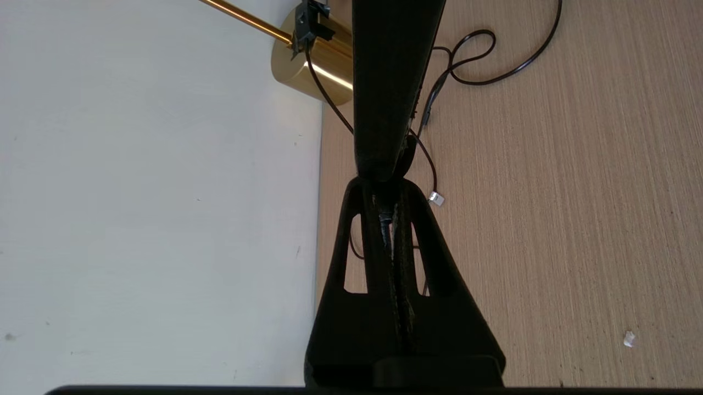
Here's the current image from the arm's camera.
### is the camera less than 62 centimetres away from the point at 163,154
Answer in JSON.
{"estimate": true}

